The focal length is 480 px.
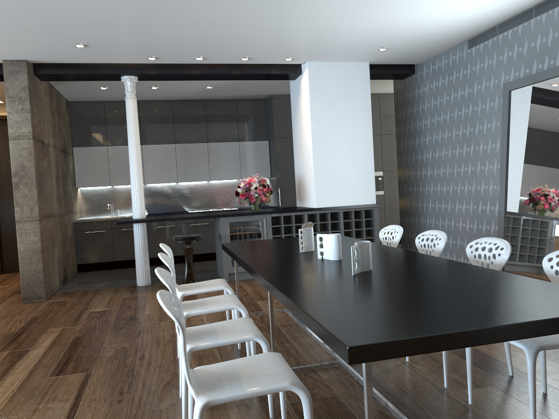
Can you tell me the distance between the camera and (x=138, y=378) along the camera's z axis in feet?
10.9

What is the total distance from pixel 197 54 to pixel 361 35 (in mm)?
2060

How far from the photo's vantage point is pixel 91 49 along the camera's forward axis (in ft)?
18.6

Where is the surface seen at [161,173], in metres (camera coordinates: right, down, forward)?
(-2.19, -0.67, 8.96)

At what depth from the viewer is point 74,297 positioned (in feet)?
20.5

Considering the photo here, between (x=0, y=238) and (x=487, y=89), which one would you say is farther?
(x=0, y=238)

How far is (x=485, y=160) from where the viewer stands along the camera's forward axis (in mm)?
6004

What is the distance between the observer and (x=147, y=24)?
4969mm

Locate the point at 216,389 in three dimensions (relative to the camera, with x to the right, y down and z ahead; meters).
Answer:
(-0.26, 0.74, 1.98)

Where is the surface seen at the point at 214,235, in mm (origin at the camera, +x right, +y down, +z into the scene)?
(-1187, 482, 8805)

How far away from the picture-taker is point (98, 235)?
27.4ft

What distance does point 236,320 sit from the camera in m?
2.95

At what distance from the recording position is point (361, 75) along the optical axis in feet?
22.9

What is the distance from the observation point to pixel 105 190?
29.8 ft

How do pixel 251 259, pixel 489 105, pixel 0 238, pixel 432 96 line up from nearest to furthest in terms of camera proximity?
1. pixel 251 259
2. pixel 489 105
3. pixel 432 96
4. pixel 0 238

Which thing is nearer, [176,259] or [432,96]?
[432,96]

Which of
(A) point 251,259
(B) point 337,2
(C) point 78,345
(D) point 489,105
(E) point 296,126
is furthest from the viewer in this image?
(E) point 296,126

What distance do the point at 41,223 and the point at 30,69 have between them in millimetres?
1947

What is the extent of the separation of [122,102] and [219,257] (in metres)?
3.73

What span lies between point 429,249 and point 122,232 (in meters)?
6.05

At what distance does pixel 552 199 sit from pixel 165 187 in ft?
21.9

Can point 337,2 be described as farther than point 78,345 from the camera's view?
Yes

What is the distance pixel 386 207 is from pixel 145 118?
16.1 ft
